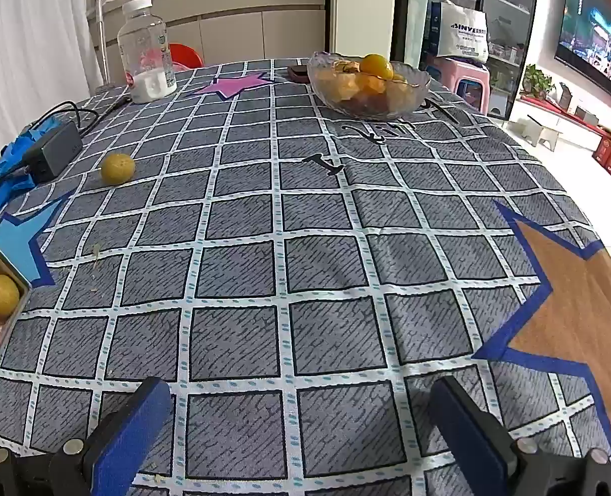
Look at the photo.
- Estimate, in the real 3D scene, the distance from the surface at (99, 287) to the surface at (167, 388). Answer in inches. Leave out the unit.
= 3.1
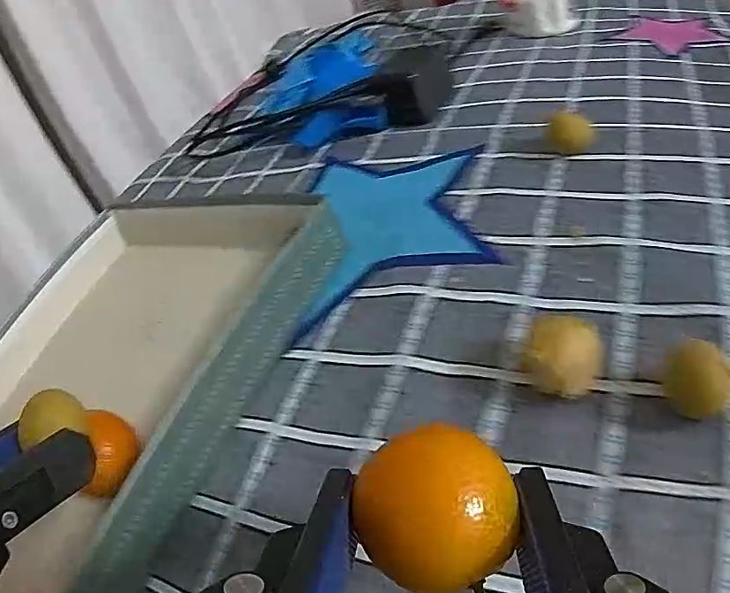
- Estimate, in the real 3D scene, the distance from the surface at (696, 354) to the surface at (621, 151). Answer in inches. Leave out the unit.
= 6.6
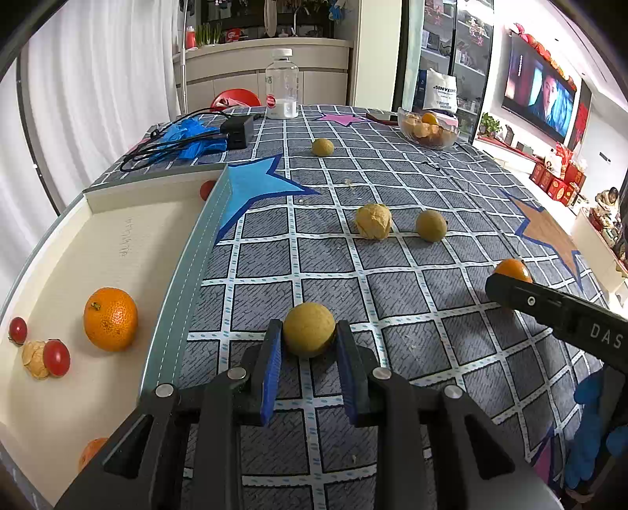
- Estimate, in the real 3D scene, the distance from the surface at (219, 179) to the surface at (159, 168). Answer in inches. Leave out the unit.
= 7.6
